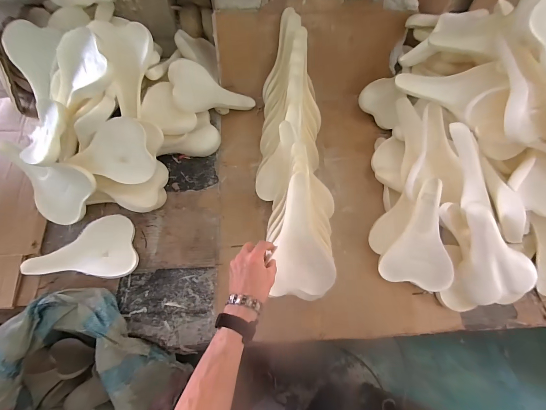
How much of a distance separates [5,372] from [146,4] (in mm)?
1056

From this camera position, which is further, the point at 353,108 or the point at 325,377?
the point at 325,377

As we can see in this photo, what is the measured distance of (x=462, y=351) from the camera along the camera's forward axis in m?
1.333

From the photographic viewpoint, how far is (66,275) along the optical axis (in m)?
0.681

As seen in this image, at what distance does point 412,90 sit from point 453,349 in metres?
1.315

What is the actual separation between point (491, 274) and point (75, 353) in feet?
4.591

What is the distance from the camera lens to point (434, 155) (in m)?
0.678

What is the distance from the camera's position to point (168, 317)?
2.224ft

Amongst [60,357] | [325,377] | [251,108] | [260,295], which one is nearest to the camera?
[260,295]

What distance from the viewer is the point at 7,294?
0.652m

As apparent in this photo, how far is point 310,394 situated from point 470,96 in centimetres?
131.6

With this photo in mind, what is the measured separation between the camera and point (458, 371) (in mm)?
1307

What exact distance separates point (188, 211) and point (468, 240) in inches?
27.54

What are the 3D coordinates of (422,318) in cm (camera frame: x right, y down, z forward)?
(36.6, 28.0, 66.4)

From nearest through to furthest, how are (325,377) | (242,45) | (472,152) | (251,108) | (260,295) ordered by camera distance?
1. (260,295)
2. (472,152)
3. (242,45)
4. (251,108)
5. (325,377)

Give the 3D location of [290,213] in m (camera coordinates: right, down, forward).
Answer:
(0.039, 0.019, 0.593)

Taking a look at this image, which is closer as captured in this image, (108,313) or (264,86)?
(108,313)

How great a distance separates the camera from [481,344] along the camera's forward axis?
1.335 meters

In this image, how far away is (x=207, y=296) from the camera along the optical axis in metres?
0.688

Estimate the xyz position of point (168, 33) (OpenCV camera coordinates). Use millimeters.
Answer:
(-351, -575, 905)

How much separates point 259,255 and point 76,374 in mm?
1089

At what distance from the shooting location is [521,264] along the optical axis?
60.8cm

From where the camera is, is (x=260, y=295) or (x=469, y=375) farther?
(x=469, y=375)
